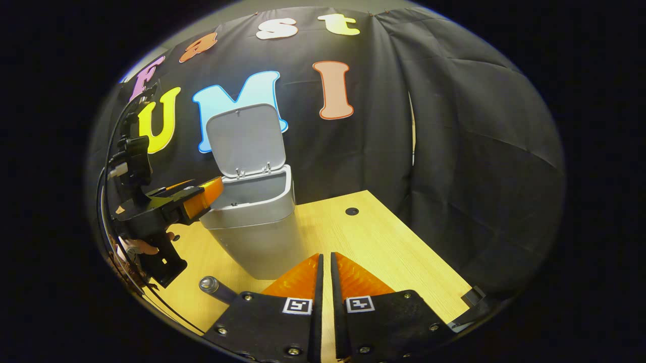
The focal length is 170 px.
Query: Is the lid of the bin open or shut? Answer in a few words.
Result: It is open.
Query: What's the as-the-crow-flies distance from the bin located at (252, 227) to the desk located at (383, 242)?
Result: 38.0 cm
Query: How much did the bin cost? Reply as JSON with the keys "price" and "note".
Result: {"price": null, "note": "The price can't be told from the photo."}
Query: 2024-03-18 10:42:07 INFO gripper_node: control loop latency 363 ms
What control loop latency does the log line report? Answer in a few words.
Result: 363 ms
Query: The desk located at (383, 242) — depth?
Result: 44.8 cm
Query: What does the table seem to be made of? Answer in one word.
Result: Wood
